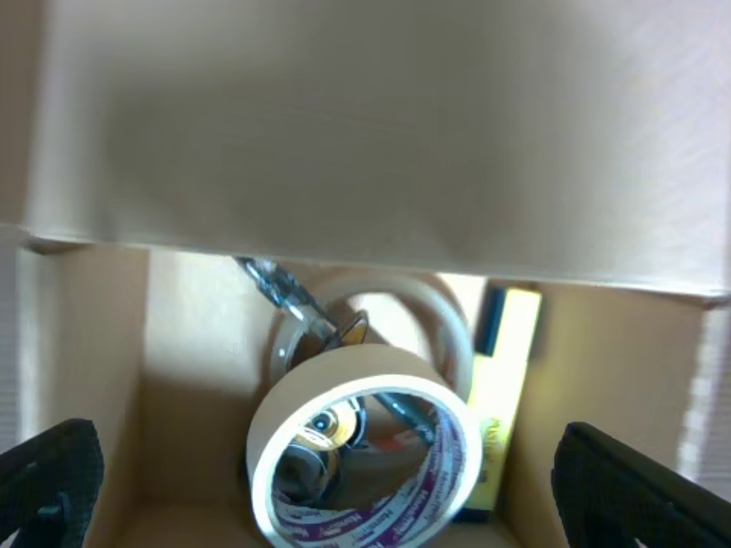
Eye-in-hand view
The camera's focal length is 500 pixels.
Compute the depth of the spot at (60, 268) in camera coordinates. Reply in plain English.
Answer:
I'd estimate 127mm.
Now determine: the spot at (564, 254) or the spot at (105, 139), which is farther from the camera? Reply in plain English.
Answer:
The spot at (564, 254) is further away.
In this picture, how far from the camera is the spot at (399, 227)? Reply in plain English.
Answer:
Approximately 133mm.
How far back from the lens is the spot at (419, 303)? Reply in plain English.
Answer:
Its depth is about 233mm.
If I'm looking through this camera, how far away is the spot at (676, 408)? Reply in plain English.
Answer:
Close to 158mm.
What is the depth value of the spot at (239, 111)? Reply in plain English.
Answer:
Close to 124mm.
